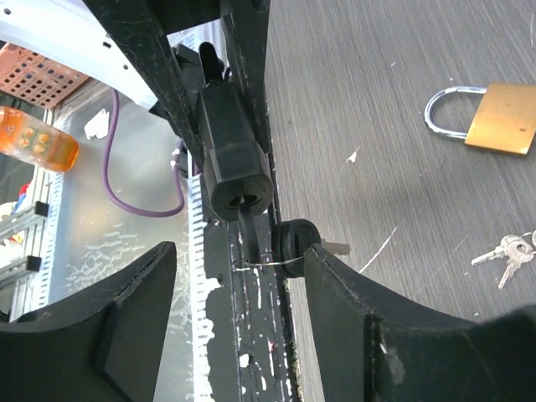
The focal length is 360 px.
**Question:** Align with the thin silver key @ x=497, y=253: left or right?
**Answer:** right

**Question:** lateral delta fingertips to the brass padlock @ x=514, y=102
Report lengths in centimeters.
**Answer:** right 24.8

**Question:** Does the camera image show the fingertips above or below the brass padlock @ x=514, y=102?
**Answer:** below

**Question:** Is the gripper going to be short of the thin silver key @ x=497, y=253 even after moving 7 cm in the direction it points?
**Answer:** yes

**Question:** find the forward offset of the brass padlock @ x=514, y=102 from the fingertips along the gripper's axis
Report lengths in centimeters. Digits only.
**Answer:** 19.7

